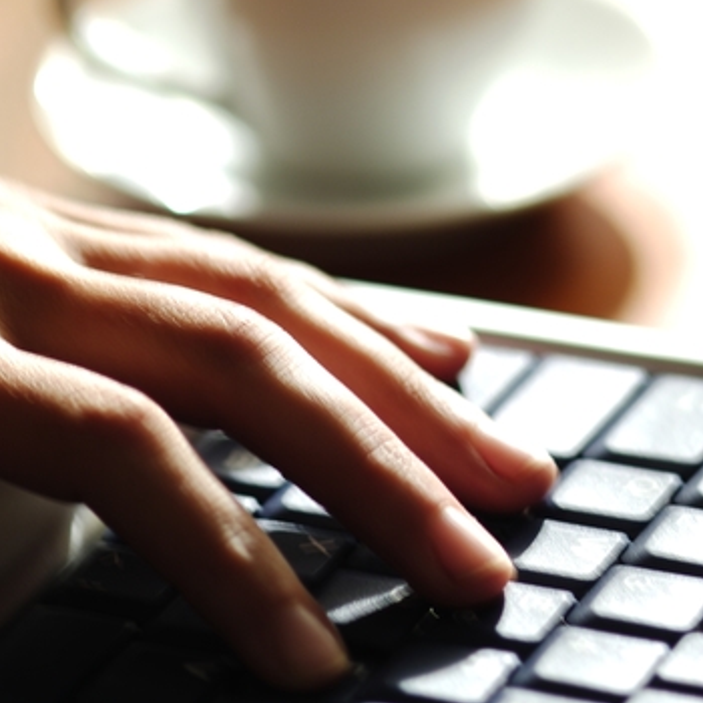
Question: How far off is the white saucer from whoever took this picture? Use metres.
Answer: 0.608 m

